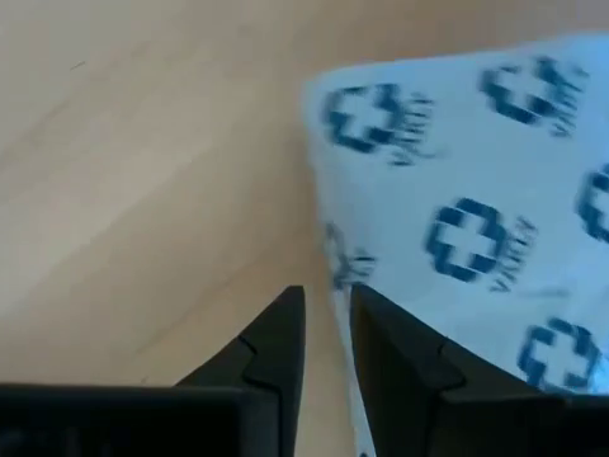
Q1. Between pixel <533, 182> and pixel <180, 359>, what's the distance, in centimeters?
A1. 14.8 centimeters

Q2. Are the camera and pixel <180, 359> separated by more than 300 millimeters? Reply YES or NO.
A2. NO

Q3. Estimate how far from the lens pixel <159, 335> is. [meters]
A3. 0.168 meters

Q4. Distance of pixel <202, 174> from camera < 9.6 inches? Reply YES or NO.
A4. YES

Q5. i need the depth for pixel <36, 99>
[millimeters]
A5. 158 millimeters

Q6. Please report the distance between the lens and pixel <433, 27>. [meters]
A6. 0.174 meters

